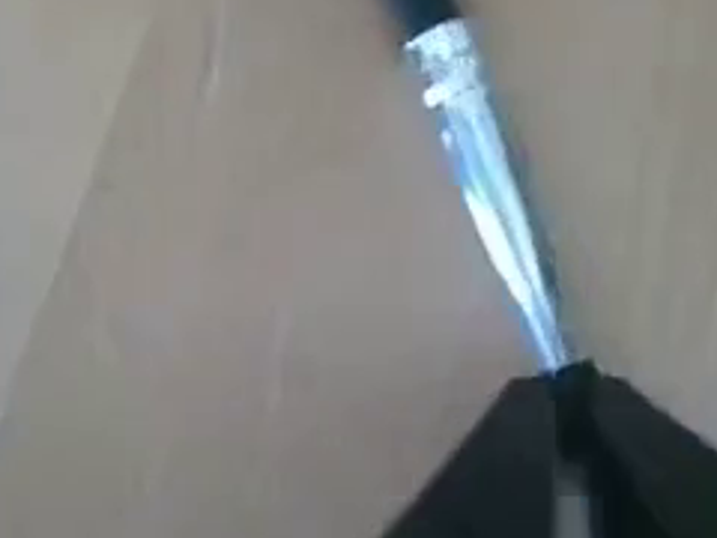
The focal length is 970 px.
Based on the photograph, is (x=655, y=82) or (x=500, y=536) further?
(x=655, y=82)

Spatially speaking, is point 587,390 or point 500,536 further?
point 587,390

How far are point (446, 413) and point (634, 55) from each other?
46mm

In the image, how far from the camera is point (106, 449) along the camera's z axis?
4.08 inches

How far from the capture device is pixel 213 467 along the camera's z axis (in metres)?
0.103

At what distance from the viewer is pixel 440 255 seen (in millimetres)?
105

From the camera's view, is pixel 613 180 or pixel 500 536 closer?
pixel 500 536

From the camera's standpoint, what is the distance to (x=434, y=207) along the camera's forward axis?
10.6 cm

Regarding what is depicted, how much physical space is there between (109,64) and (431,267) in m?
0.042

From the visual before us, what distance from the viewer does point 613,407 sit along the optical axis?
90 mm

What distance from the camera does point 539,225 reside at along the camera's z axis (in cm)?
10.6

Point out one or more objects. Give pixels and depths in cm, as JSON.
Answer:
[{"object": "silver ferrule", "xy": [476, 180], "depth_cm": 10.6}]

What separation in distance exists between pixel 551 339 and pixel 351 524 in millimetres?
29

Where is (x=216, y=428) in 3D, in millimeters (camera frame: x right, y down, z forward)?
(-14, 17, 104)

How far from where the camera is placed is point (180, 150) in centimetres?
10.8

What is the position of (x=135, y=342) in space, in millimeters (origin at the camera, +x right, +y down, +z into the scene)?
(-23, 8, 105)

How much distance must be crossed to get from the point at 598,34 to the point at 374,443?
0.172 ft

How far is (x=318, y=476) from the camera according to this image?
103mm
